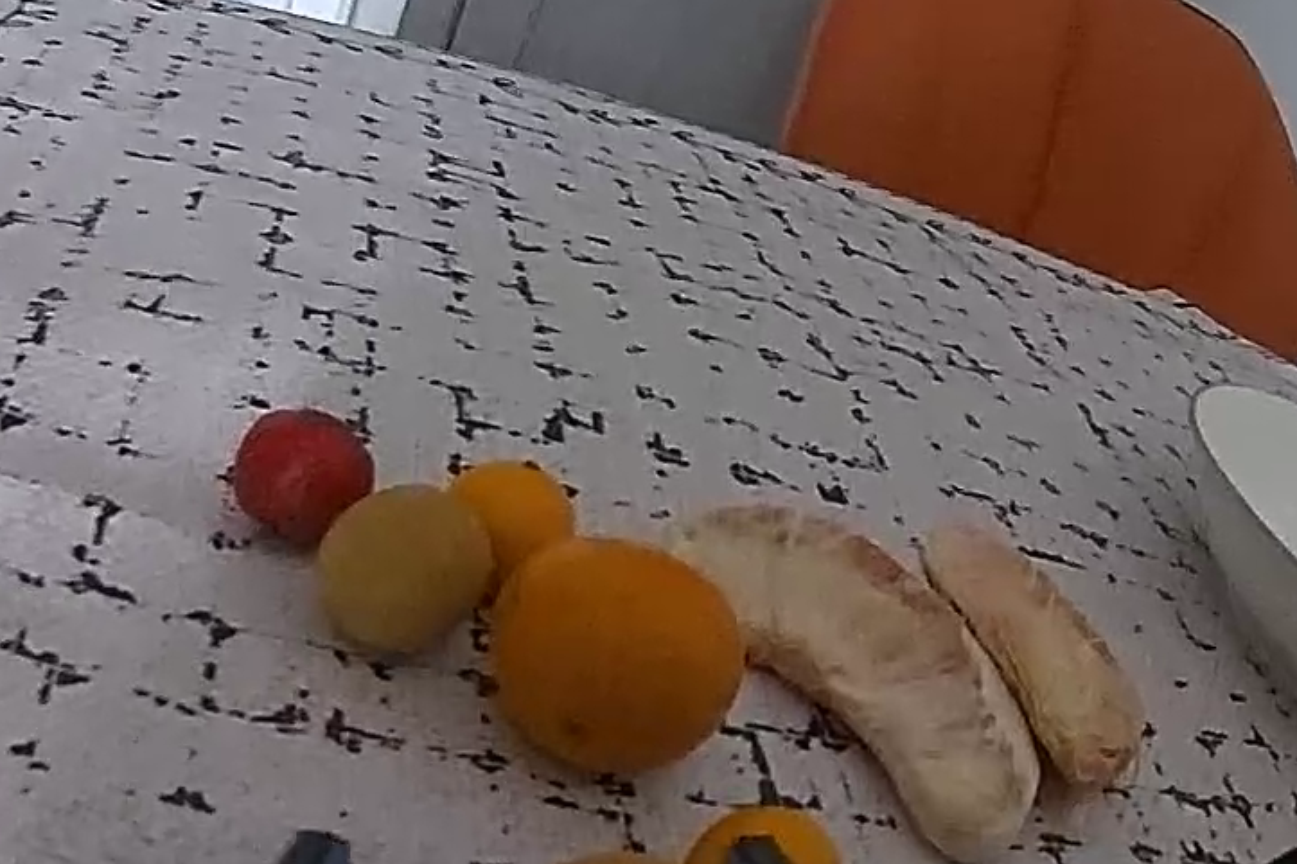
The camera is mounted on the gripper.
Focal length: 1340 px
between the small yellow-green round fruit at pixel (410, 561) and the small orange citrus fruit at pixel (620, 658), the smaller one irl is the small yellow-green round fruit.
Given the location of the small orange citrus fruit at pixel (620, 658), the move that brings the small yellow-green round fruit at pixel (410, 561) there in camera terms is 3.2 centimetres to the right, 1.4 centimetres down and 1.3 centimetres back.
Toward the red fruit at pixel (300, 473), the small orange citrus fruit at pixel (620, 658) must move in the image in this vertical direction: up.
For horizontal centring in the image, the red fruit at pixel (300, 473) has to move to the right.
